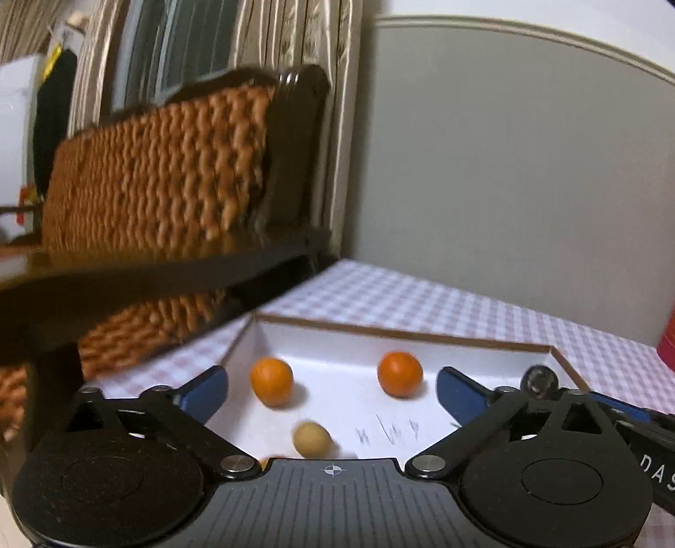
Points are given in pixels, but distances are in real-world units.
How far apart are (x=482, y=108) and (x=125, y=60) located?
5.759 ft

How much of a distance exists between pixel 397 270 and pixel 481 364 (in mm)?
368

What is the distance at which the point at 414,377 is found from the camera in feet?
0.849

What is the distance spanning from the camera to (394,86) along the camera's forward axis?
56.6cm

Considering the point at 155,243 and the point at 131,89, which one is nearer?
the point at 155,243

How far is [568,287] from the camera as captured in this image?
19.27 inches

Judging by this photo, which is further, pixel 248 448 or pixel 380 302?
pixel 380 302

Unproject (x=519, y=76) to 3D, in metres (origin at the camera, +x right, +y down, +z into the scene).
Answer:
(0.332, -0.365, 0.449)

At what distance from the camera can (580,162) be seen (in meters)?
0.435

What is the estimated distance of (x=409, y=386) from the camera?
258mm

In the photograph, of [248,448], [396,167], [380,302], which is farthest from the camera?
[396,167]

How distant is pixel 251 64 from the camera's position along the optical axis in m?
0.607

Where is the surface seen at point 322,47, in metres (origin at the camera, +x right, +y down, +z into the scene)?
(-0.029, -0.462, 0.549)

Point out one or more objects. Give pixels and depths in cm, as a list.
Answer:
- dark shrivelled fruit (539, 380): 25.7 cm
- blurred tan fruit (312, 439): 18.7 cm

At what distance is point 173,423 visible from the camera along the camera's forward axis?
7.1cm

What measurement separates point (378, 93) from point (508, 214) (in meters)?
0.345

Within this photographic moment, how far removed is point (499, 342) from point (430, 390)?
0.090 m

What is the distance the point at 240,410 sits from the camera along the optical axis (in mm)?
231
